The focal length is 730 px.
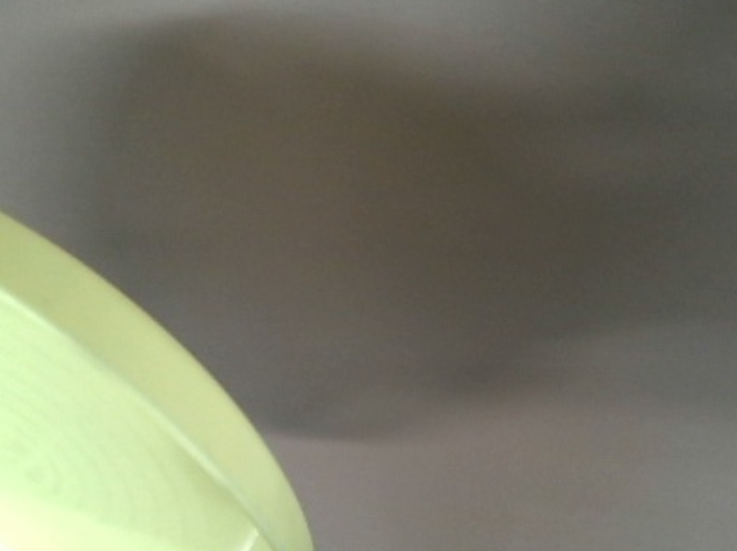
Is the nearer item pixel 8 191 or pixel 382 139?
pixel 382 139

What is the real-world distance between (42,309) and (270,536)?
56 millimetres

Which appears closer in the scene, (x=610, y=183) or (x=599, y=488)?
(x=610, y=183)

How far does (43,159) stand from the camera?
287 mm

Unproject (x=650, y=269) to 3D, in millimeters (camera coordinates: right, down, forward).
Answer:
(95, -2, 246)

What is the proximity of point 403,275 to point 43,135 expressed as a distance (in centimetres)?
14.8

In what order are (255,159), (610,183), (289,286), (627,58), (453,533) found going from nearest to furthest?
(627,58), (610,183), (255,159), (289,286), (453,533)

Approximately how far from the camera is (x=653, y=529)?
0.315 metres

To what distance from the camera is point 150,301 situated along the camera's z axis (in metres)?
0.315

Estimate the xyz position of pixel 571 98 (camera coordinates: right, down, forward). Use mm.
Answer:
(61, -53, 223)

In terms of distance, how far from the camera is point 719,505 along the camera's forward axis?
29.6 centimetres

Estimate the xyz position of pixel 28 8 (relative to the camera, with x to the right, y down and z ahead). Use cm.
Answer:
(-11.6, -9.1, 25.3)

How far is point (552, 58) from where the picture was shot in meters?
0.218

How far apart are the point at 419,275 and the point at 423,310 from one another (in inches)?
0.63

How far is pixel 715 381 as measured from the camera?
0.866ft

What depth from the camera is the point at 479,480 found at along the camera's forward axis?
32.5 centimetres

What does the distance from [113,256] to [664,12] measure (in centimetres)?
22.4

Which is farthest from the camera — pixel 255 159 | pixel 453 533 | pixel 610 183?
pixel 453 533

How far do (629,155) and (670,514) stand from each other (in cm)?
17.0

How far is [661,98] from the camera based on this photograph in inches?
8.51

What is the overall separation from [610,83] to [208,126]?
0.441ft

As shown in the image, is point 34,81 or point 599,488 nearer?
point 34,81

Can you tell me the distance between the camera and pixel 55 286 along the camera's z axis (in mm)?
113
